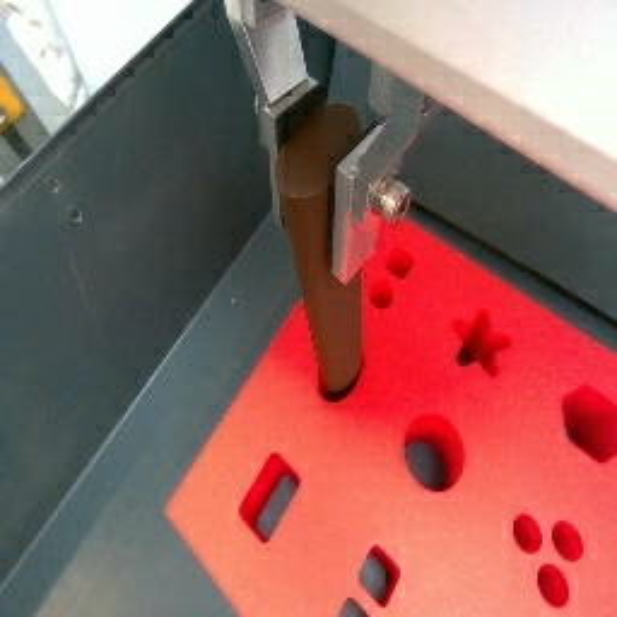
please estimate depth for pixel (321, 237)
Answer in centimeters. The depth is 13.1 centimeters.
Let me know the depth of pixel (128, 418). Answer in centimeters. Around 31.1 centimeters.
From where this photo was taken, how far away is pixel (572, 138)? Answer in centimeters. Roughly 6.1 centimeters.
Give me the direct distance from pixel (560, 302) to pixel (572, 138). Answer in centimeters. My estimate is 29.6 centimeters.
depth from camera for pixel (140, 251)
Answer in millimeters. It's 289 millimeters away.
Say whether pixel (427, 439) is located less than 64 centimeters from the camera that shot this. Yes.
